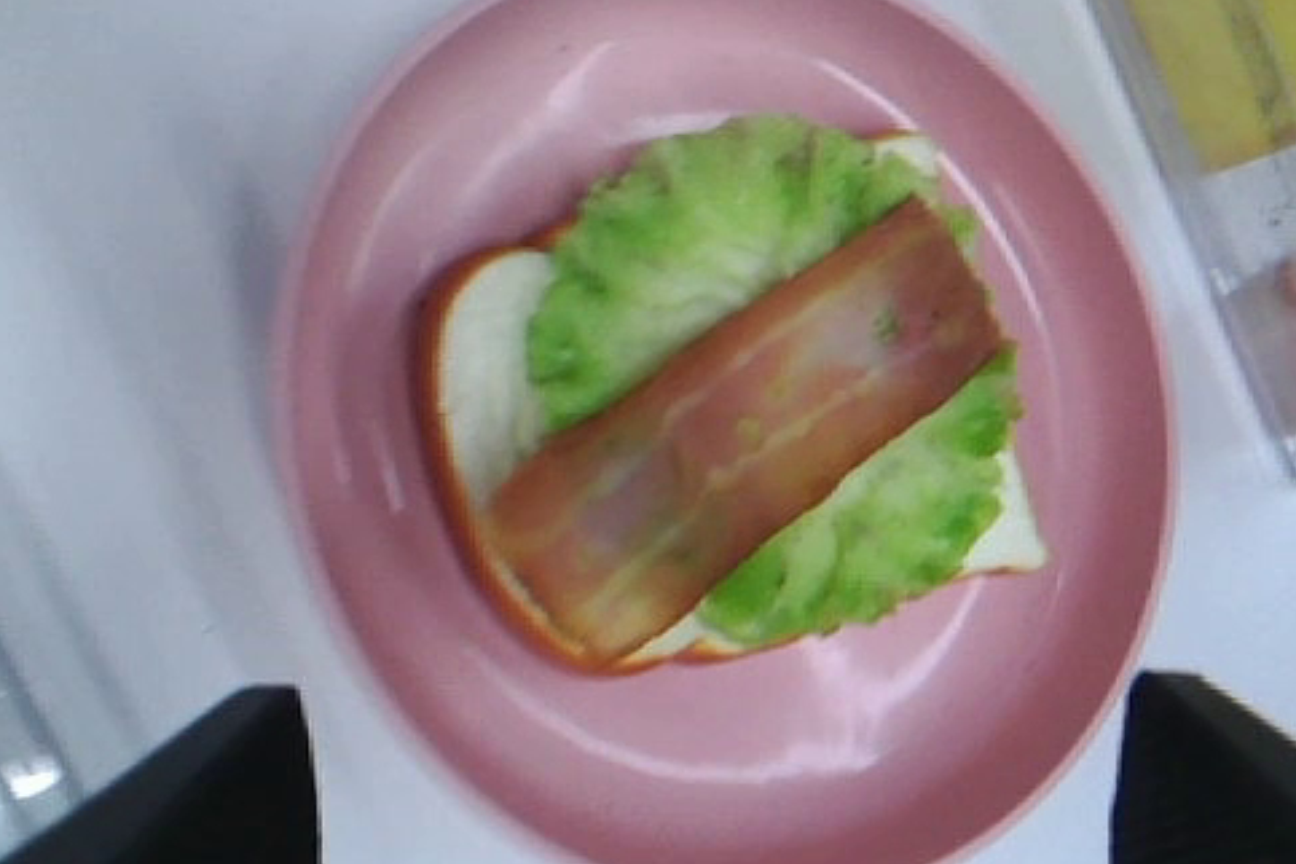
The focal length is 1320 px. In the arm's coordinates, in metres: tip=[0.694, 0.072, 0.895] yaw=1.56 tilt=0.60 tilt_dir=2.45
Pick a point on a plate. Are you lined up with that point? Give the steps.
Plate: at (814, 766)
Spot straight below the gripper: (391, 645)
Gap right in the image ~ 0.098 m
Gap up in the image ~ -0.030 m
Image right, in the arm's axes = (cos(yaw), sin(yaw)) = (cos(1.56), sin(1.56)) = (0.011, 1.000)
Image up, in the arm's axes = (-sin(yaw), cos(yaw)) = (-1.000, 0.011)
Move = gap right * image right + gap up * image up = 0.098 * (0.011, 1.000) + (-0.030) * (-1.000, 0.011) = (0.031, 0.098) m
Goal = tip + move = (0.694, 0.072) + (0.031, 0.098) = (0.725, 0.170) m
Length of the move = sqrt(0.031**2 + 0.098**2) = 0.103 m
Lined up (within 0.02 m)? 0.103 >= 0.02, so no
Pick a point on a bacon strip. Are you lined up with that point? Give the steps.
Bacon strip: at (653, 495)
Spot straight below the gripper: (391, 645)
Gap right in the image ~ 0.049 m
Gap up in the image ~ 0.031 m
Image right, in the arm's axes = (cos(yaw), sin(yaw)) = (cos(1.56), sin(1.56)) = (0.011, 1.000)
Image up, in the arm's axes = (-sin(yaw), cos(yaw)) = (-1.000, 0.011)
Move = gap right * image right + gap up * image up = 0.049 * (0.011, 1.000) + 0.031 * (-1.000, 0.011) = (-0.030, 0.049) m
Goal = tip + move = (0.694, 0.072) + (-0.030, 0.049) = (0.664, 0.121) m
Length of the move = sqrt((-0.030)**2 + 0.049**2) = 0.057 m
Lined up (within 0.02 m)? 0.057 >= 0.02, so no
